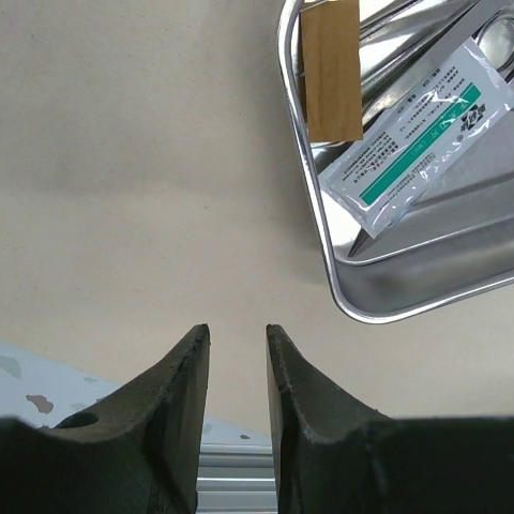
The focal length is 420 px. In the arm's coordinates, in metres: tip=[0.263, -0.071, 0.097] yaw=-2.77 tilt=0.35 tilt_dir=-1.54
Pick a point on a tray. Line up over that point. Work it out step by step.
Tray: pixel (510, 214)
Going straight down, the gripper lands at: (225, 231)
Offset right in the image ≈ 0.164 m
Offset up in the image ≈ 0.002 m
Image right, in the arm's axes = (cos(yaw), sin(yaw)) = (cos(-2.77), sin(-2.77)) = (-0.932, -0.363)
Image up, in the arm's axes = (-sin(yaw), cos(yaw)) = (0.363, -0.932)
Move = offset right × image right + offset up × image up = 0.164 × (-0.932, -0.363) + 0.002 × (0.363, -0.932) = (-0.152, -0.061) m
Target = tip + move = (0.263, -0.071) + (-0.152, -0.061) = (0.111, -0.132) m
Distance to move = √((-0.152)² + (-0.061)²) = 0.164 m
Lined up before moving (within 0.02 m)? 0.164 ≥ 0.02, so no
